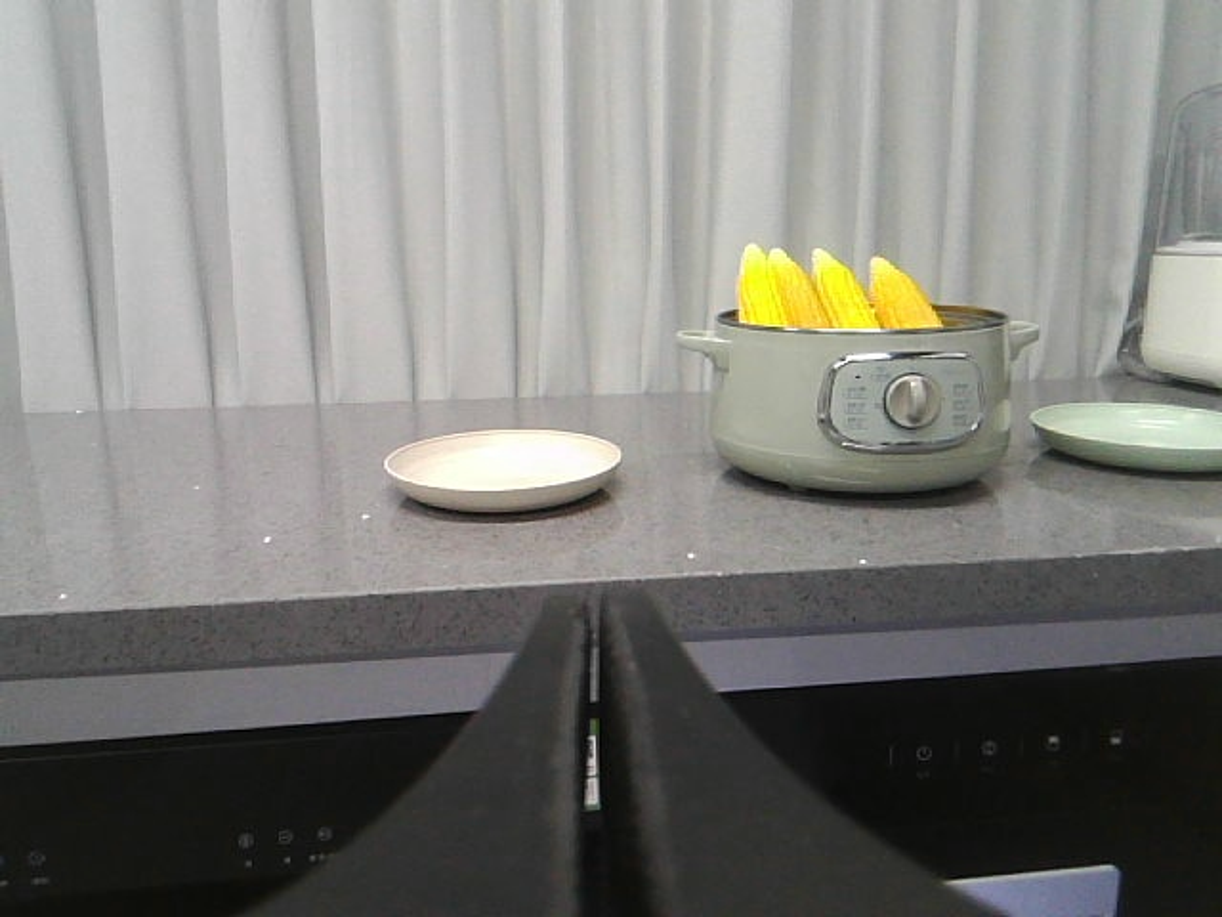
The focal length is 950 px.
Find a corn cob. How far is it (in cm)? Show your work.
Pixel: (902, 304)
Edges: (875, 309), (916, 286)
Size in the image = sqrt((916 - 875)^2 + (309 - 286)^2) = 47 px
Physical size ≈ 4.1 cm
Distance from the camera = focal length * physical size / size in the image = 950 * 4.1 / 47 = 82.9 cm
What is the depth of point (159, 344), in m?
1.154
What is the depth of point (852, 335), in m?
0.696
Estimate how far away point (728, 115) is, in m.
1.198
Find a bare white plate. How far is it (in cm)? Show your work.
Pixel: (482, 469)
Edges: (386, 470), (613, 470)
Size in the image = 613 - 386 = 227 px
Physical size ≈ 18.8 cm
Distance from the camera = focal length * physical size / size in the image = 950 * 18.8 / 227 = 78.7 cm
